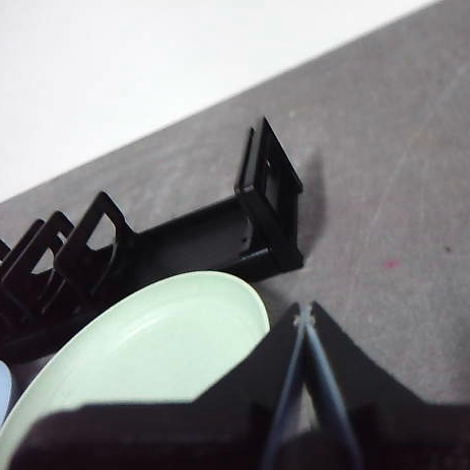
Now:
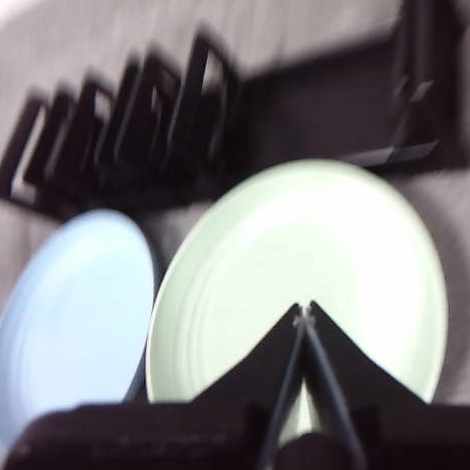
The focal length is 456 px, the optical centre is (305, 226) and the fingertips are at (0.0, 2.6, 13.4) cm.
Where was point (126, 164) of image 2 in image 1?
[11, 296]
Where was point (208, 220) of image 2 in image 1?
[89, 326]
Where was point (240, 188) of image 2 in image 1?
[120, 300]
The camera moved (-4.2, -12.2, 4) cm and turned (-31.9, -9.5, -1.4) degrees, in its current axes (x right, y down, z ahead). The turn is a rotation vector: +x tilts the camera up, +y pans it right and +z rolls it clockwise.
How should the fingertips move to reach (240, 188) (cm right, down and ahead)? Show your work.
Match in image 1: (120, 300)
Lens distortion: small
Without the rotation = (120, 300) rotated by (31.9, 9.5, 1.4) degrees = (197, 34)
Parallax in y = 34 - 188 = -154 px
Pixels from centre = 34 - 226 = -192 px
Depth = (focal length * move down - pixels from centre * move ahead) / parallax = (456 * (-12.2) - (-192) * 4) / (-154) = (-5563.2 - (-768)) / (-154) = -4795.2 / (-154) = 31.1 cm
Right of the camera = (x - centre x) * depth / focal length = (240 - 305) * 31.1 / 456 = -4.4 cm
Down from the camera = (y - centre y) * depth / focal length = (188 - 226) * 31.1 / 456 = -2.6 cm
Offset = (right, down, depth) - fingertips = (-4.4, -2.6, 31.1) - (0.0, 2.6, 13.4) = (-4.4, -5.2, 17.7) cm
Between the fingers? no
